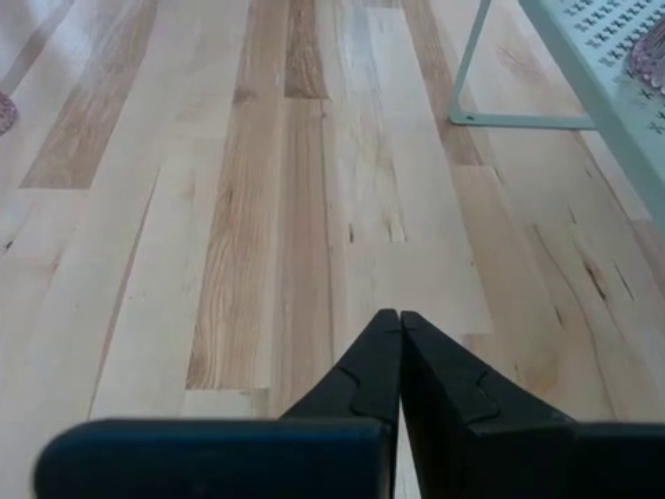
**I need the actual distance from point (309, 255) to point (150, 449), not the on-screen one.**
25.1 cm

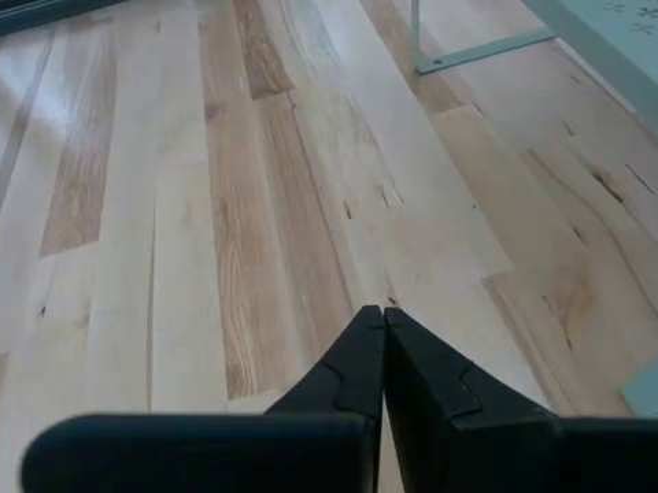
**I need the actual distance from point (163, 186) to point (657, 410), not the on-screen one.**
33.1 cm

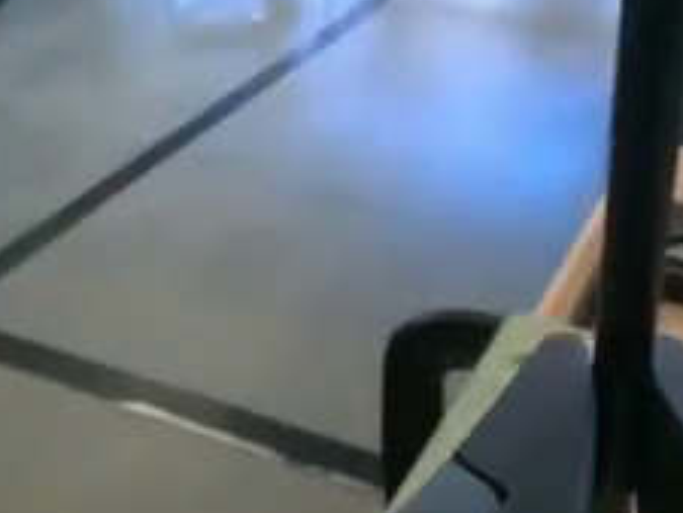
**I need the actual distance from point (350, 247) to point (95, 326), not the on-screen one.**
51.3 cm

